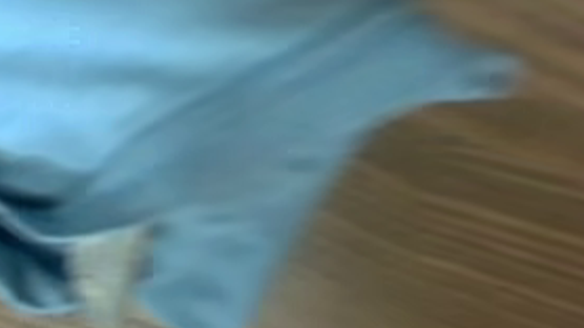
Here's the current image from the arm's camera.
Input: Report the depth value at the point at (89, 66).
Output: About 7.6 in
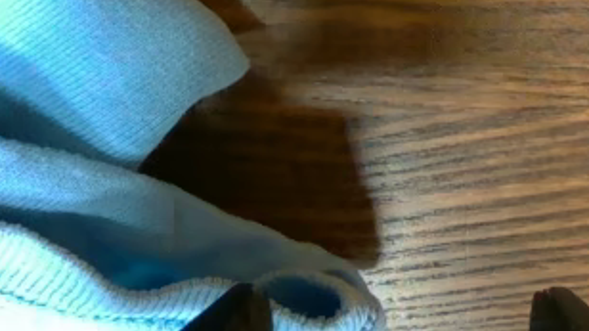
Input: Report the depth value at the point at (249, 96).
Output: About 4.7 in
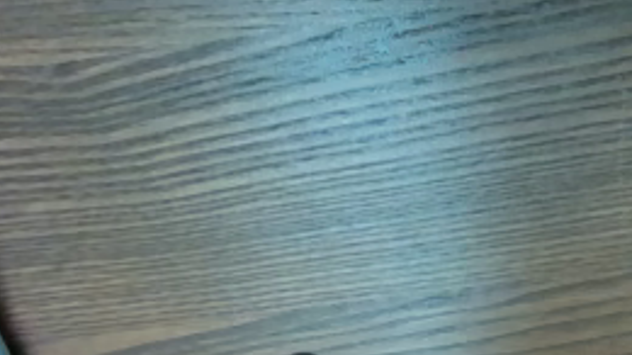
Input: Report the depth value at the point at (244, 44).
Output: About 6.5 in
